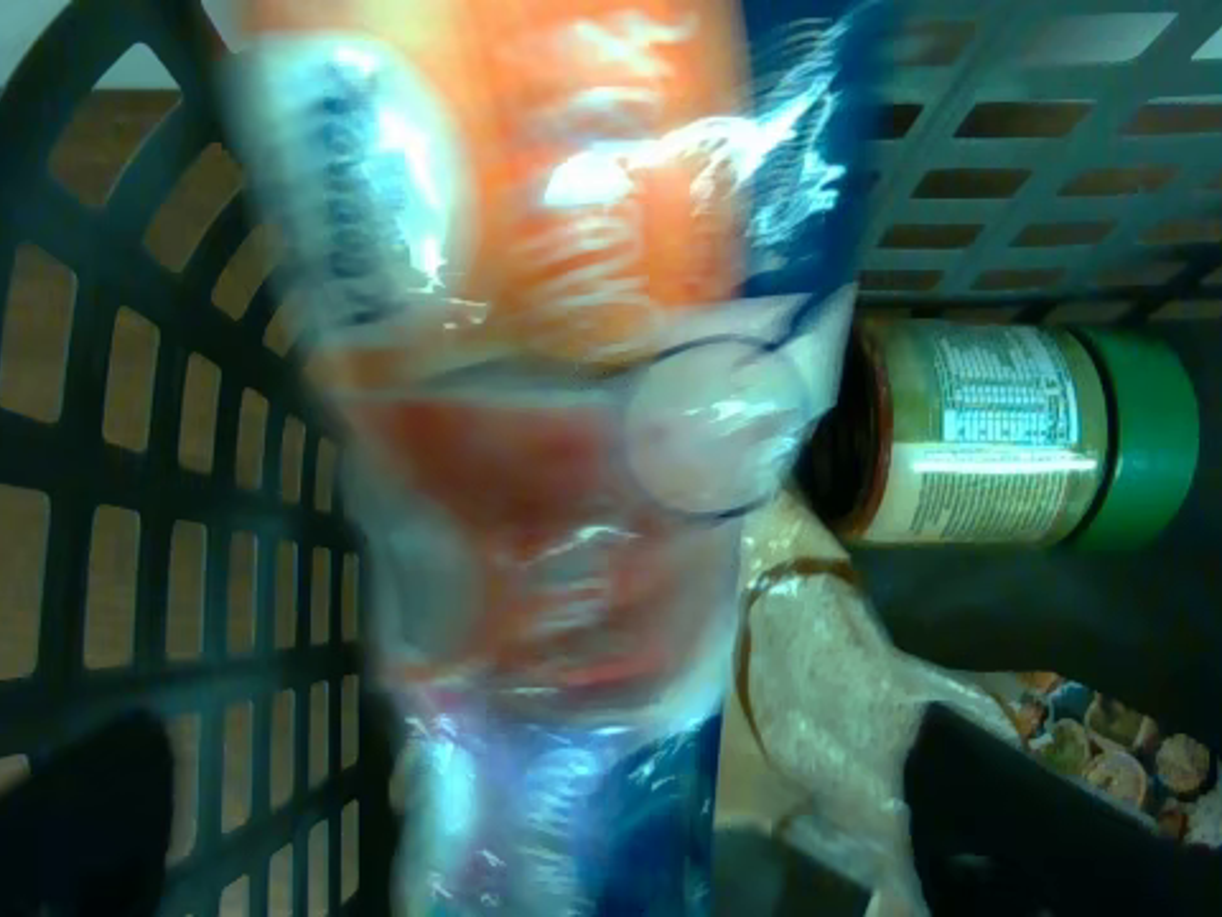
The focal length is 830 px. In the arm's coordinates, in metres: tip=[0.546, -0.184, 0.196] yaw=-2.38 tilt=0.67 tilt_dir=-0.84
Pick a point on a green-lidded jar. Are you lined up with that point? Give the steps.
Green-lidded jar: at (1011, 434)
Where the gripper would land if lowered vertically: (556, 722)
Error right in the picture ≈ 0.118 m
Error up in the picture ≈ 0.066 m
Picture right, in the arm's axes = (cos(yaw), sin(yaw)) = (cos(-2.38), sin(-2.38)) = (-0.724, -0.690)
Picture up, in the arm's axes = (-sin(yaw), cos(yaw)) = (0.690, -0.724)
Move = error right × picture right + error up × picture up = 0.118 × (-0.724, -0.690) + 0.066 × (0.690, -0.724) = (-0.040, -0.129) m
Goal = tip + move = (0.546, -0.184) + (-0.040, -0.129) = (0.506, -0.313) m
Length of the move = √((-0.040)² + (-0.129)²) = 0.135 m
Lined up (within 0.02 m)? 0.135 ≥ 0.02, so no
